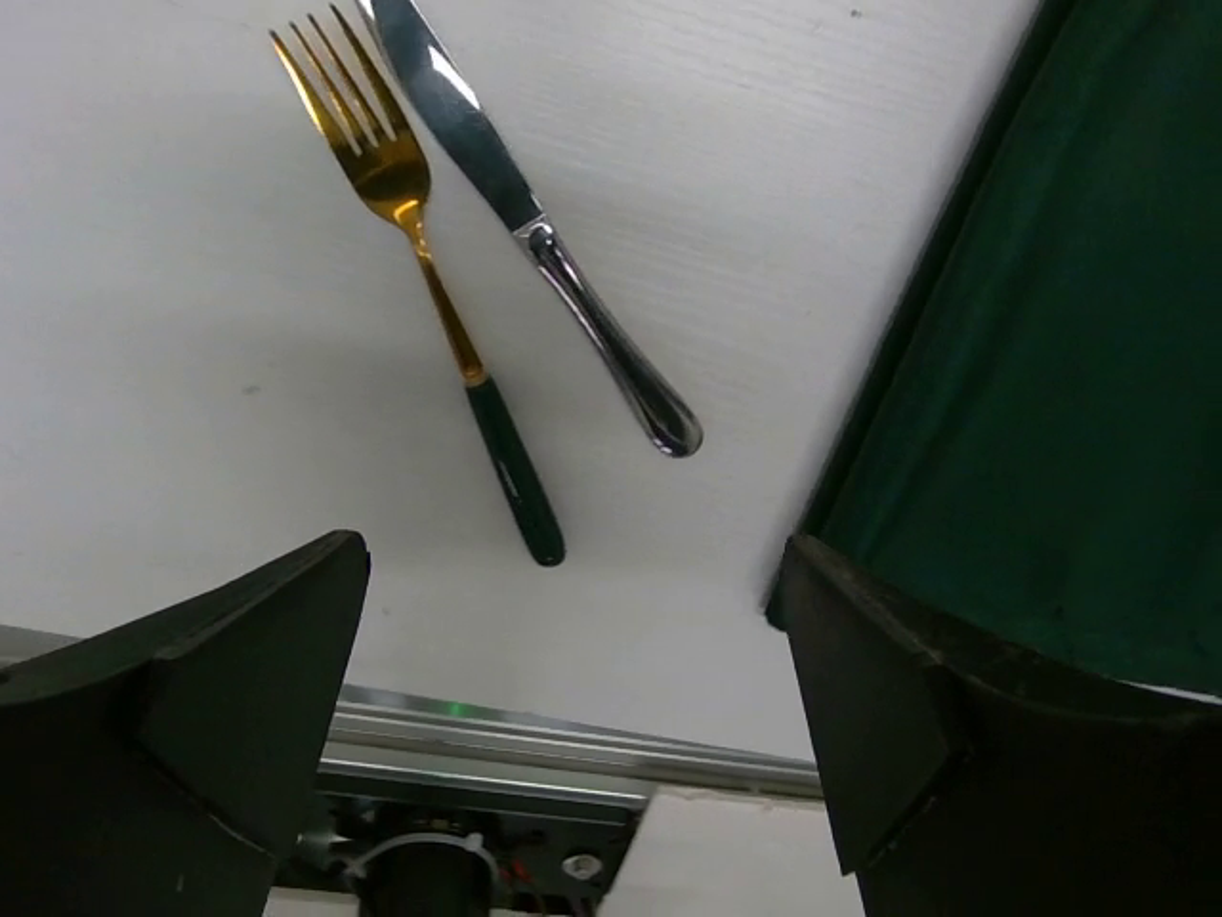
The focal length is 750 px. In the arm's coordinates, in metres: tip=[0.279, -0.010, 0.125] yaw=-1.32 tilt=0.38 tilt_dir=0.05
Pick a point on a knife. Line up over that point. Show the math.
Knife: pixel (443, 100)
Where the gripper would land: (556, 346)
Gap right in the image ~ -0.029 m
Gap up in the image ~ 0.076 m
Image right, in the arm's axes = (cos(yaw), sin(yaw)) = (cos(-1.32), sin(-1.32)) = (0.248, -0.969)
Image up, in the arm's axes = (-sin(yaw), cos(yaw)) = (0.969, 0.248)
Move = gap right * image right + gap up * image up = -0.029 * (0.248, -0.969) + 0.076 * (0.969, 0.248) = (0.066, 0.047) m
Goal = tip + move = (0.279, -0.010) + (0.066, 0.047) = (0.345, 0.037) m
Length of the move = sqrt(0.066**2 + 0.047**2) = 0.081 m
Lined up before the move (within 0.02 m)? 0.081 >= 0.02, so no
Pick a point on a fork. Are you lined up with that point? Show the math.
Fork: pixel (375, 148)
Where the gripper would land: (556, 346)
Gap right in the image ~ -0.051 m
Gap up in the image ~ 0.064 m
Image right, in the arm's axes = (cos(yaw), sin(yaw)) = (cos(-1.32), sin(-1.32)) = (0.248, -0.969)
Image up, in the arm's axes = (-sin(yaw), cos(yaw)) = (0.969, 0.248)
Move = gap right * image right + gap up * image up = -0.051 * (0.248, -0.969) + 0.064 * (0.969, 0.248) = (0.049, 0.065) m
Goal = tip + move = (0.279, -0.010) + (0.049, 0.065) = (0.328, 0.055) m
Length of the move = sqrt(0.049**2 + 0.065**2) = 0.081 m
Lined up (within 0.02 m)? 0.081 >= 0.02, so no
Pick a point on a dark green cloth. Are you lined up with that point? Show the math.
Dark green cloth: pixel (1028, 486)
Where the gripper would land: (556, 346)
Gap right in the image ~ 0.176 m
Gap up in the image ~ -0.056 m
Image right, in the arm's axes = (cos(yaw), sin(yaw)) = (cos(-1.32), sin(-1.32)) = (0.248, -0.969)
Image up, in the arm's axes = (-sin(yaw), cos(yaw)) = (0.969, 0.248)
Move = gap right * image right + gap up * image up = 0.176 * (0.248, -0.969) + (-0.056) * (0.969, 0.248) = (-0.011, -0.184) m
Goal = tip + move = (0.279, -0.010) + (-0.011, -0.184) = (0.268, -0.194) m
Length of the move = sqrt((-0.011)**2 + (-0.184)**2) = 0.184 m
Lined up (within 0.02 m)? 0.184 >= 0.02, so no
